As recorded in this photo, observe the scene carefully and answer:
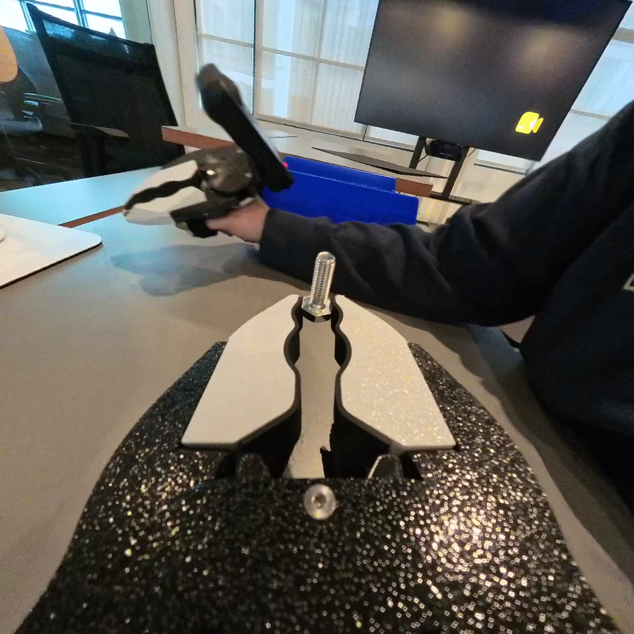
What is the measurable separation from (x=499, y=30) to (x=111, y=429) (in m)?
3.151

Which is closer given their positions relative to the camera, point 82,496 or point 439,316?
point 82,496

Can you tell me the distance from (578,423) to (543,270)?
13.6 cm

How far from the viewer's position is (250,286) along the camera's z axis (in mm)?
320

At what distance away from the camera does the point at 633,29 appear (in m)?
2.628

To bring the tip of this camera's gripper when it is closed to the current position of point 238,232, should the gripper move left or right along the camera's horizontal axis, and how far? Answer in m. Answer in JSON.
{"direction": "left", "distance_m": 0.096}

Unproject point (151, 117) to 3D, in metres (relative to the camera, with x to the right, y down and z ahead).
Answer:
(-0.775, -0.937, 1.247)

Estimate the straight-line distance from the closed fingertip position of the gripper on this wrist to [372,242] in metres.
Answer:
0.193

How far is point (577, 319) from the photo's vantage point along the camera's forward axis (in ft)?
0.727

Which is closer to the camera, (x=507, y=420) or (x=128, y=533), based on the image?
(x=128, y=533)

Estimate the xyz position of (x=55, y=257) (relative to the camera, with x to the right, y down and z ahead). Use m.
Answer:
(-0.287, -0.065, 0.292)

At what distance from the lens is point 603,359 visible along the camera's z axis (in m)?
0.198

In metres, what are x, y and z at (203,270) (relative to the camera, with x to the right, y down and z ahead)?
(-0.140, -0.058, 0.330)

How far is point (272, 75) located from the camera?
10.942ft

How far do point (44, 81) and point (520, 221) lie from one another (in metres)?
4.049

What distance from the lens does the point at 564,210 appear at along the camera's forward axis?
0.230 m

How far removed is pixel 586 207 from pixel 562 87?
301.4cm

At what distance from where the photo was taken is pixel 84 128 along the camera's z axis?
88.5cm

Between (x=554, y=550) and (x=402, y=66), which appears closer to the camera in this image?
(x=554, y=550)

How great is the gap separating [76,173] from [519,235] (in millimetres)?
3680

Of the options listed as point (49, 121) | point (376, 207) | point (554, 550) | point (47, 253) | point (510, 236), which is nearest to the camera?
point (554, 550)

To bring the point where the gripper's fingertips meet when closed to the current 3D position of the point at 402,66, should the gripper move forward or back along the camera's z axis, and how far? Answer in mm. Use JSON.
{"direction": "forward", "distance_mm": 1969}

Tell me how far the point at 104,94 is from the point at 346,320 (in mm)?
1600

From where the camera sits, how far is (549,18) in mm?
1880

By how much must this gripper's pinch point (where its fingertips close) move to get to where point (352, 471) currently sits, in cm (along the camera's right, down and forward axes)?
(2.2, 10.4, 2.1)

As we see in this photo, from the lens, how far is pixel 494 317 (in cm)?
30.2

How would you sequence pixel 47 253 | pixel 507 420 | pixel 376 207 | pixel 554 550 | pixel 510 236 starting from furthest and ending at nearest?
pixel 376 207 > pixel 47 253 > pixel 510 236 > pixel 507 420 > pixel 554 550
